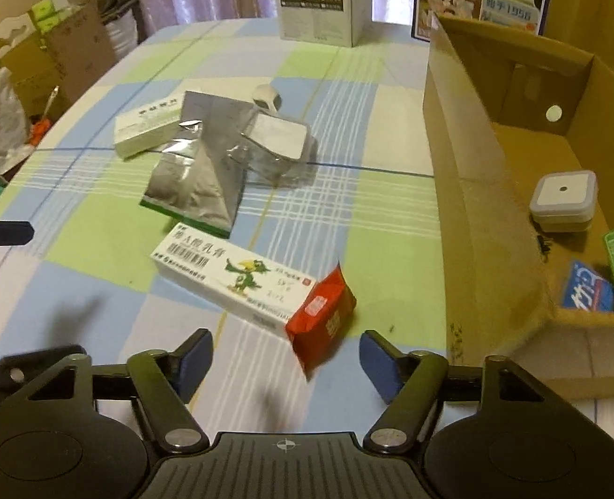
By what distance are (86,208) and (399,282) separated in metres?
0.323

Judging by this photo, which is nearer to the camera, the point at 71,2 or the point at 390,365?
the point at 390,365

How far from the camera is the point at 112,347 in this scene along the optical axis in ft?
0.762

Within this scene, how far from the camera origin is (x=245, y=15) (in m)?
1.264

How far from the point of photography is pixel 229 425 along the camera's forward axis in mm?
199

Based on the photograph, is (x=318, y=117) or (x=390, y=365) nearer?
(x=390, y=365)

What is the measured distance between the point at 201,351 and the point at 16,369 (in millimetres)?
100

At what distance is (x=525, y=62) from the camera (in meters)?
0.293

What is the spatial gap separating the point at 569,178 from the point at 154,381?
0.348 m

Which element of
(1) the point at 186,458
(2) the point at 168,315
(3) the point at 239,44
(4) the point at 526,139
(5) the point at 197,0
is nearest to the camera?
(1) the point at 186,458

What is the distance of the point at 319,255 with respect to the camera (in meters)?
0.277

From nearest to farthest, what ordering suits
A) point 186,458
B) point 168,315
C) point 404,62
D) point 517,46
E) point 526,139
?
point 186,458 → point 168,315 → point 517,46 → point 526,139 → point 404,62

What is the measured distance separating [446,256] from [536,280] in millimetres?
149

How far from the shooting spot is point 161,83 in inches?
18.60

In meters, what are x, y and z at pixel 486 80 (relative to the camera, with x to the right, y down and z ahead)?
(0.206, -0.191, 0.327)

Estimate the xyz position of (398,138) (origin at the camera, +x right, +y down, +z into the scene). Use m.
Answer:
(0.099, -0.119, 0.358)

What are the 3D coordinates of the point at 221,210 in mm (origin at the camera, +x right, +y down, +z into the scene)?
(-73, -34, 295)

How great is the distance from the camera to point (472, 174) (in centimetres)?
19.1

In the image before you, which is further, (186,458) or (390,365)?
(390,365)

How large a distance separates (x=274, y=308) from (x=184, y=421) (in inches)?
6.33

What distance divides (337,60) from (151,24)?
1421 millimetres

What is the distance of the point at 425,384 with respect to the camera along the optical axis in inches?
3.18

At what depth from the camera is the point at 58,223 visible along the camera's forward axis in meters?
0.315
